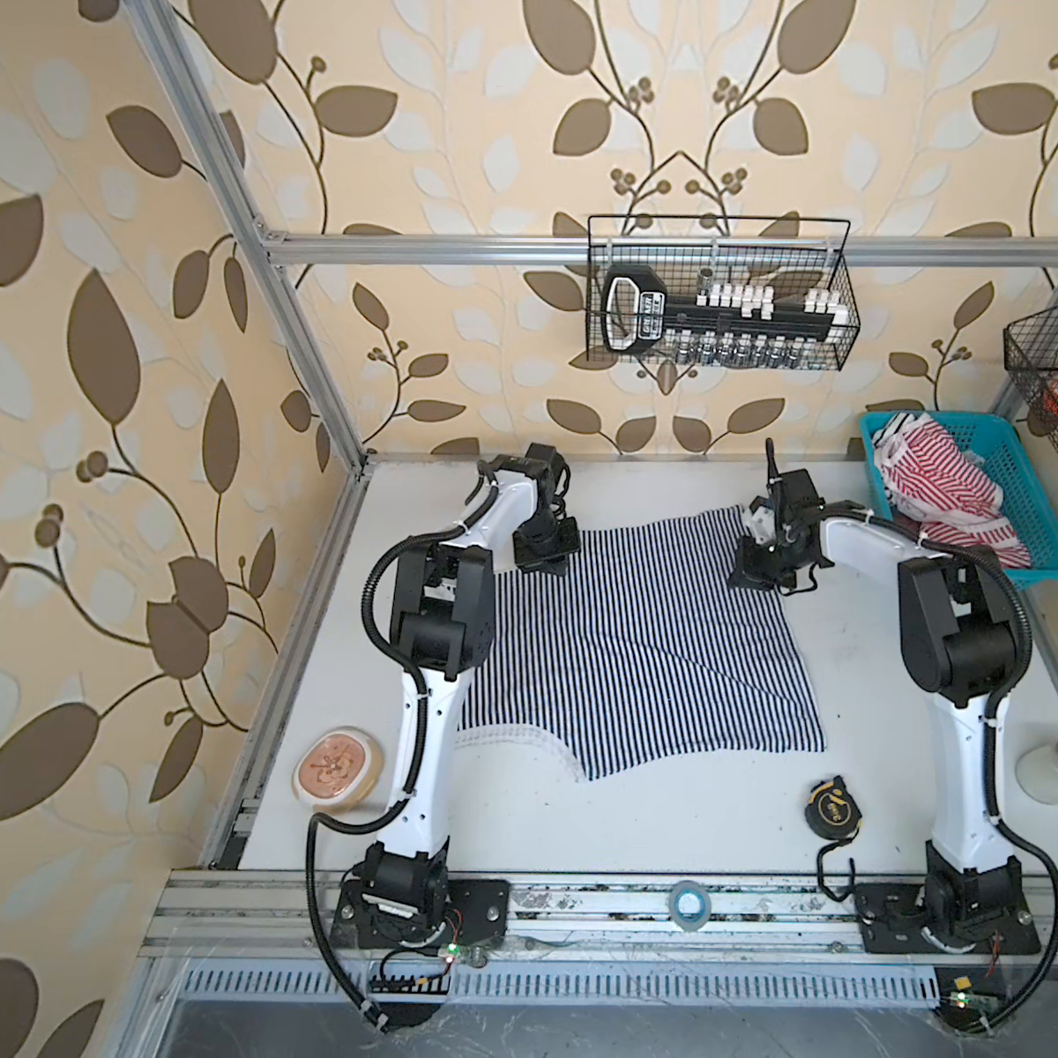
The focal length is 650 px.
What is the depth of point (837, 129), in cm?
82.6
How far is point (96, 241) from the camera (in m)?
0.680
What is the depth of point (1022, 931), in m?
0.745
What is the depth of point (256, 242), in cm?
90.8
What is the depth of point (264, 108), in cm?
81.2
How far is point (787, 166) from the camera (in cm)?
86.2
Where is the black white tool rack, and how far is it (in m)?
(717, 325), 0.858 m
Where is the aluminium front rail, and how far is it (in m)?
(591, 918), 0.767 m
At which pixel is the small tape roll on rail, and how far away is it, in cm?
(691, 905), 76.5 cm
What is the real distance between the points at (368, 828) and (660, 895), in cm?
35.1
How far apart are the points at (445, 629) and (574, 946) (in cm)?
40.5
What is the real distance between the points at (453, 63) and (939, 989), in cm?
119.8
